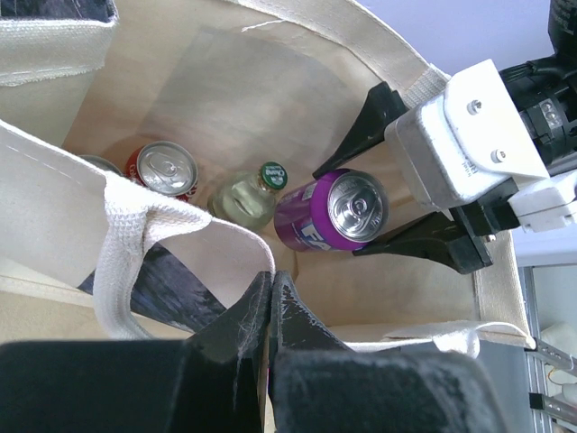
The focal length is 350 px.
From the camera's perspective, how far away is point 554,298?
36.33 inches

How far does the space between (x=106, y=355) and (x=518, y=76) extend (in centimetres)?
23.0

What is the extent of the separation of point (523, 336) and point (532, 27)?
0.465m

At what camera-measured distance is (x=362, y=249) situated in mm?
283

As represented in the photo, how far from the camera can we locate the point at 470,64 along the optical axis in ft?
1.786

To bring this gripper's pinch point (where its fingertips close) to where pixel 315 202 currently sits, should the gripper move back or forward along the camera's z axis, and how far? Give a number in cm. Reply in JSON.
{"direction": "forward", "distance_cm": 11.9}

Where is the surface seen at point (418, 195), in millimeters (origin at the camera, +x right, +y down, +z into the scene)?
(55, -11, 153)

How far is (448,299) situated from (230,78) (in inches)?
9.34

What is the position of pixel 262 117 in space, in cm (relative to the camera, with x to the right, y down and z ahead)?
(-2.7, -9.1, 31.2)

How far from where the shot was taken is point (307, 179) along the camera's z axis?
0.366 m

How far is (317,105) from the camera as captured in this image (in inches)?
11.26

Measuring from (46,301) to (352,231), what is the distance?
0.294m

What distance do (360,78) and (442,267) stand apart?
0.157 metres

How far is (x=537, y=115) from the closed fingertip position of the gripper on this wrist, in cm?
15.9

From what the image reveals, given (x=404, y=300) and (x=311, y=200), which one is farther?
(x=404, y=300)

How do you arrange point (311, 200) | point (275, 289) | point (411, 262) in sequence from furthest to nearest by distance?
point (411, 262), point (311, 200), point (275, 289)

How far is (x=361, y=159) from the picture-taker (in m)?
0.308

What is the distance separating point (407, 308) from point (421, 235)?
99 millimetres

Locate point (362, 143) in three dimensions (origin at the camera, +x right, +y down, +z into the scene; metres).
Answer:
(0.047, -0.051, 0.234)

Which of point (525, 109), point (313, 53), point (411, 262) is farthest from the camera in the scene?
point (411, 262)

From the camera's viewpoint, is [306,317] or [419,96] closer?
[306,317]

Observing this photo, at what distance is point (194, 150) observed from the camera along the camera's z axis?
1.159 ft

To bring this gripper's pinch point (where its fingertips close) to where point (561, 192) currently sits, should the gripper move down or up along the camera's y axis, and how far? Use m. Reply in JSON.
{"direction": "up", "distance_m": 0.035}

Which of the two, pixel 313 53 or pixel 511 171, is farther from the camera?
pixel 313 53

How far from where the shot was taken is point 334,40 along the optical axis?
225mm

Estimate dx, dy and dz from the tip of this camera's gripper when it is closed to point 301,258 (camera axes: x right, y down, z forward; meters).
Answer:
(0.019, 0.023, 0.289)

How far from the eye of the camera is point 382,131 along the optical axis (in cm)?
20.7
